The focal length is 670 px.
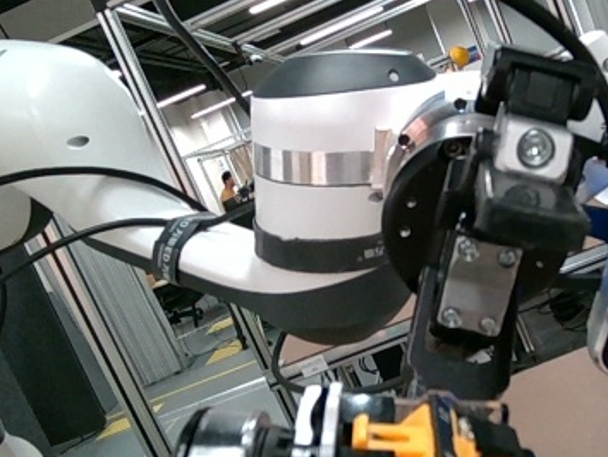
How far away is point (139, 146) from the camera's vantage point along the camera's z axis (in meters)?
0.465

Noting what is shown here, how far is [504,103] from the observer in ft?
0.725

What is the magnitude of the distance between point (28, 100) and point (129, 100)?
2.60 inches

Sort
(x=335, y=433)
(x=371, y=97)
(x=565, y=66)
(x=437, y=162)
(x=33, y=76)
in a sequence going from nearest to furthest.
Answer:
(x=335, y=433) → (x=565, y=66) → (x=437, y=162) → (x=371, y=97) → (x=33, y=76)

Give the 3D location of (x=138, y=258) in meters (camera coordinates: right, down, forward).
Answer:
(-0.098, 0.018, 0.421)

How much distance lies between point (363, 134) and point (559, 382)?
97.9 centimetres

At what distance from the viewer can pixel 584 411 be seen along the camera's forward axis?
1.006 metres

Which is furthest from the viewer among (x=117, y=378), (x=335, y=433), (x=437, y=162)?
(x=117, y=378)

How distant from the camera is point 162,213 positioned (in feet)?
1.400

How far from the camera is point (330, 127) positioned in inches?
12.32

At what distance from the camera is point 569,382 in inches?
43.87

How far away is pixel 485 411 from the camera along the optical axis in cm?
14.8

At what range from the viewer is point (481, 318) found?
246mm

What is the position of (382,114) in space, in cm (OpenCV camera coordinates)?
(3.6, -5.3, 30.4)

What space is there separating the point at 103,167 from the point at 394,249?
0.759 ft

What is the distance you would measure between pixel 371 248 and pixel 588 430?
0.790 m

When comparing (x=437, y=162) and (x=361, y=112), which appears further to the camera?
(x=361, y=112)

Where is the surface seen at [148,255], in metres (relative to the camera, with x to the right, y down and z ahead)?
(-0.091, 0.016, 0.414)

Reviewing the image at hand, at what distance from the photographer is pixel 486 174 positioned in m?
0.214

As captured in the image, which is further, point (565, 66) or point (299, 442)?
point (565, 66)

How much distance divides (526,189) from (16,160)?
0.348 metres

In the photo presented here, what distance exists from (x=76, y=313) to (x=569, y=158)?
1.317 metres

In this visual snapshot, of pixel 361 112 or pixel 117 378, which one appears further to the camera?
pixel 117 378
